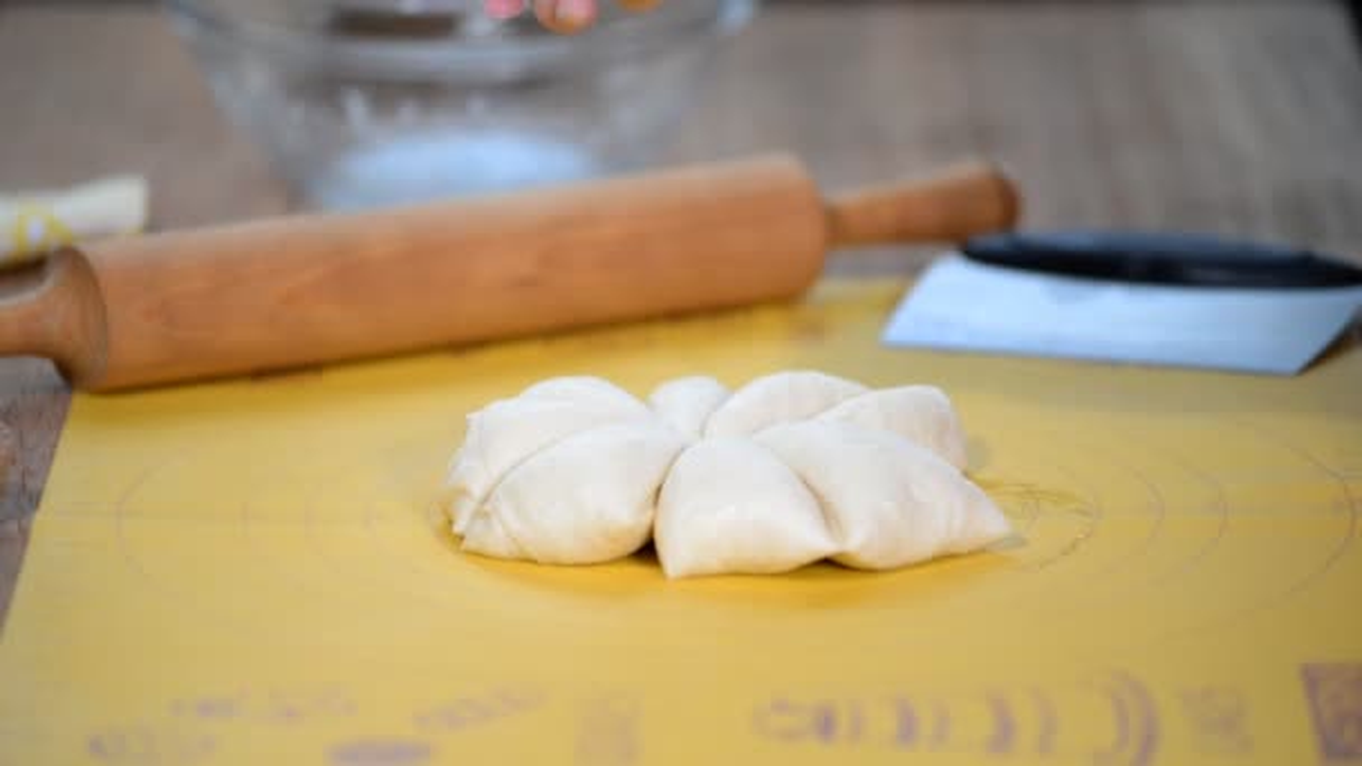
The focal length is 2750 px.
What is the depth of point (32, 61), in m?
1.25
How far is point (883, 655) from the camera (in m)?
0.73
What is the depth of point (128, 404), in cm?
86.9
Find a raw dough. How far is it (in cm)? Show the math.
Location: (722, 475)
Endpoints: (453, 475), (995, 507)
Size in pixels = sqrt((995 - 453)^2 + (507 - 475)^2) = 543 px
Real size: about 15.0 cm
Depth = focal length * real size / size in pixels = 2750 * 15.0 / 543 = 76.0 cm
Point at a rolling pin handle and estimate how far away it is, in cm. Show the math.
Location: (928, 209)
Endpoints: (829, 222), (1020, 195)
Size in pixels = sqrt((1020 - 829)^2 + (222 - 195)^2) = 193 px
Real size: about 6.8 cm
Depth = focal length * real size / size in pixels = 2750 * 6.8 / 193 = 96.9 cm
